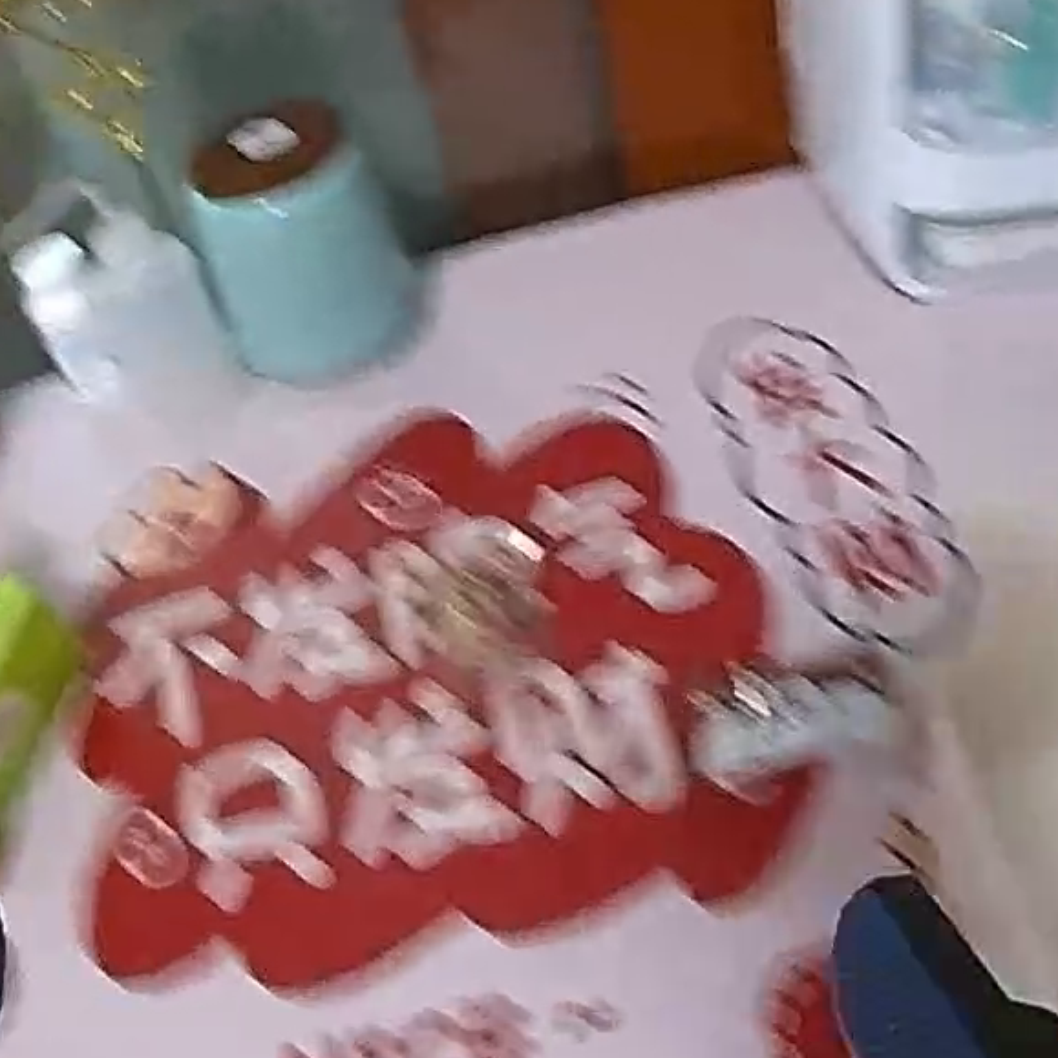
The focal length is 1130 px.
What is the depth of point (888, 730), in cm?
42.4
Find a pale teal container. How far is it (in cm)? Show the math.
Position in the image: (296, 240)
Edge pixels: (213, 288), (388, 204)
Apparent size = √((388 − 213)² + (288 − 204)²) = 194 px
True size ≈ 10.5 cm
Depth = focal length × true size ÷ apparent size = 1130 × 10.5 ÷ 194 = 61.2 cm
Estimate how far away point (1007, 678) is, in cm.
35.1
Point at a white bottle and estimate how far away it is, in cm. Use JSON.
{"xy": [123, 315], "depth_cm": 58.0}
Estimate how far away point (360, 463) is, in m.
0.587
